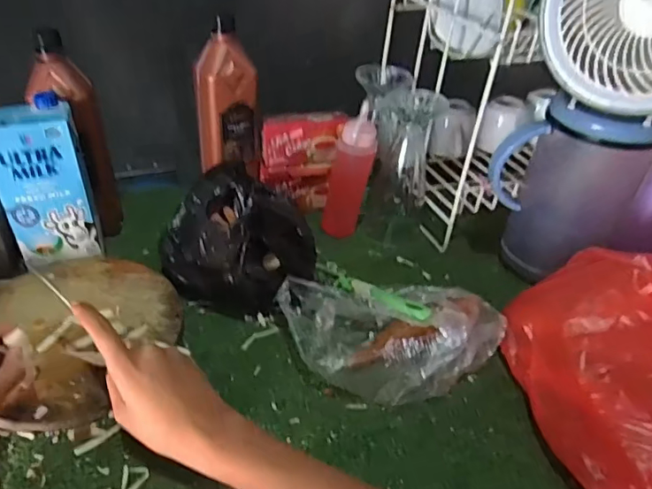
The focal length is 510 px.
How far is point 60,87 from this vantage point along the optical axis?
1.891ft

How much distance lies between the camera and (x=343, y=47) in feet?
6.390

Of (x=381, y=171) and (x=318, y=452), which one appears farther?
(x=381, y=171)

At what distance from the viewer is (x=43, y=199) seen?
1.882ft

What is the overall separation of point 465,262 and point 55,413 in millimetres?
526

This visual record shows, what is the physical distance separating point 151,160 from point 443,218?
1.263 metres

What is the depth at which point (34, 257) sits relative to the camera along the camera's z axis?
60.8 cm

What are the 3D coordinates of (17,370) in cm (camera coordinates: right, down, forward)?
(-27.0, 11.0, 41.5)

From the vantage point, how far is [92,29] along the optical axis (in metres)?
1.532

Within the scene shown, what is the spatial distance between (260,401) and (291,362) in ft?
0.191

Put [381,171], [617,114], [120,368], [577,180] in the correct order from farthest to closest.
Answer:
[381,171] > [577,180] > [617,114] > [120,368]

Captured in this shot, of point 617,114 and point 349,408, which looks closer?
point 349,408

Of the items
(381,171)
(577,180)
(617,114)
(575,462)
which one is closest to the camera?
(575,462)

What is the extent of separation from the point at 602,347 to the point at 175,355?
36.4cm

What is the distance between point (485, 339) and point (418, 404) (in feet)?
0.410

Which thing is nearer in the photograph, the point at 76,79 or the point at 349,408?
the point at 349,408

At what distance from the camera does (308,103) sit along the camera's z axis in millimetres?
2018

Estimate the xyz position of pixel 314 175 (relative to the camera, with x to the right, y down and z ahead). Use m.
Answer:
(-0.021, -0.099, 0.762)

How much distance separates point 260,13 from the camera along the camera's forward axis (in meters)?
1.757

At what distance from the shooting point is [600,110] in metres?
0.557

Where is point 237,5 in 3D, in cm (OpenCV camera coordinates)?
(-30.1, -78.4, 173.0)

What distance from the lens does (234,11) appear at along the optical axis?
1.729m

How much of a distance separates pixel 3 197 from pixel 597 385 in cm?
62.3
